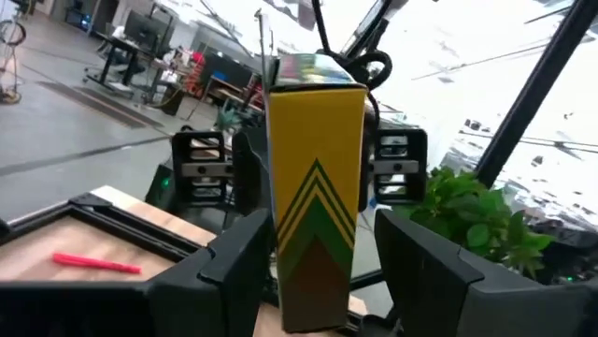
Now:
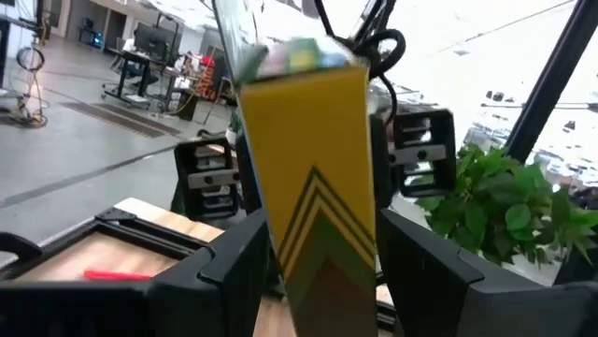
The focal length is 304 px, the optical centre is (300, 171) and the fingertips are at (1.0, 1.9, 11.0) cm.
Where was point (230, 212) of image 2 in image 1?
[217, 202]
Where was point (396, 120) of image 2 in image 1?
[377, 134]
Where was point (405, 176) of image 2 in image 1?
[381, 185]
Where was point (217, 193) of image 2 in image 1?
[206, 183]
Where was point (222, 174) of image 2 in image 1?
[215, 166]
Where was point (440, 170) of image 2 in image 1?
[412, 183]
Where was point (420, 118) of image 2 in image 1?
[398, 135]
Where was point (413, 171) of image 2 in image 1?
[388, 182]
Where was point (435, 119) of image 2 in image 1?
[412, 137]
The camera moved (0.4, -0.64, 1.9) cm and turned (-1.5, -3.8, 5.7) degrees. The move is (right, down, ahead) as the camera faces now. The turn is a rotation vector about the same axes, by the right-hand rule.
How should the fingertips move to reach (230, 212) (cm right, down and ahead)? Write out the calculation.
Match in image 1: (217, 202)
Lens distortion: small, but there's too little parallax to triangulate reliably
Depth by eye ≈ 23.2 cm
Right of the camera = (x − centre x) × depth ÷ focal length = (230 − 300) × 23.2 ÷ 304 = -5.3 cm
Down from the camera = (y − centre y) × depth ÷ focal length = (212 − 171) × 23.2 ÷ 304 = 3.1 cm
Offset = (right, down, depth) − fingertips = (-5.3, 3.1, 23.2) − (1.0, 1.9, 11.0) = (-6.3, 1.2, 12.2) cm
Would closing now pinch that exact spot? no
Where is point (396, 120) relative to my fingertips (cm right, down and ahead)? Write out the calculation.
Match in image 1: (377, 134)
Lens distortion: small
With the camera's turn undone = (377, 134) rotated by (1.5, 3.8, -5.7) degrees = (395, 116)
Shift in y = 116 − 120 = -4 px, too small to triangulate
Depth by eye ≈ 21.4 cm
Right of the camera = (x − centre x) × depth ÷ focal length = (396 − 300) × 21.4 ÷ 304 = 6.8 cm
Down from the camera = (y − centre y) × depth ÷ focal length = (120 − 171) × 21.4 ÷ 304 = -3.6 cm
Offset = (right, down, depth) − fingertips = (6.8, -3.6, 21.4) − (1.0, 1.9, 11.0) = (5.8, -5.5, 10.4) cm
Would closing now pinch that exact spot? no
